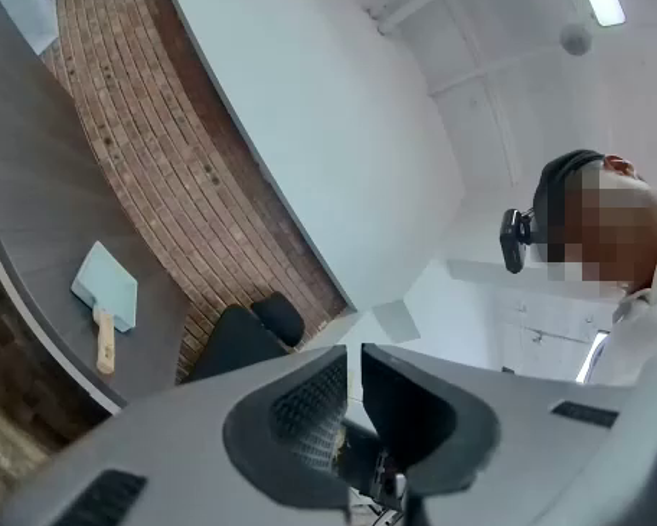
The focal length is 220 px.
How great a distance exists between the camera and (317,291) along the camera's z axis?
1.358m

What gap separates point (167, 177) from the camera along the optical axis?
0.850 meters

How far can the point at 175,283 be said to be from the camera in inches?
36.73

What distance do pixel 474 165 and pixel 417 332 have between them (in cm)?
157.8

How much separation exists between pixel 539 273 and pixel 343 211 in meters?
1.270

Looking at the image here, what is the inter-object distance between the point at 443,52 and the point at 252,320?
233.5 cm

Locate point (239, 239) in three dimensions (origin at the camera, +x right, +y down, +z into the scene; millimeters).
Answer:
(-454, -113, 1078)

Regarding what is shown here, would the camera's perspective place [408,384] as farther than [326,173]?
No

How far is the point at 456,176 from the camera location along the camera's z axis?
1744 mm

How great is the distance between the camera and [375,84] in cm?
115.4

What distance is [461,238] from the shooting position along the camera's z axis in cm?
151.7

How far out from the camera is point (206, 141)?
90.0 centimetres

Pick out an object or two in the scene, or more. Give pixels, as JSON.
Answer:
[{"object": "pan", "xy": [104, 296]}]

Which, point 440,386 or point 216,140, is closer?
point 440,386

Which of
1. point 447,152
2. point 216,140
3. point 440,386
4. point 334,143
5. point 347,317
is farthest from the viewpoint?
point 447,152

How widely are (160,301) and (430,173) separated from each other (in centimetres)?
185.2

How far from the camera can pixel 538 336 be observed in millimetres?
2277

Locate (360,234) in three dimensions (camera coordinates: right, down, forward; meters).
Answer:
(0.193, -0.172, 1.278)
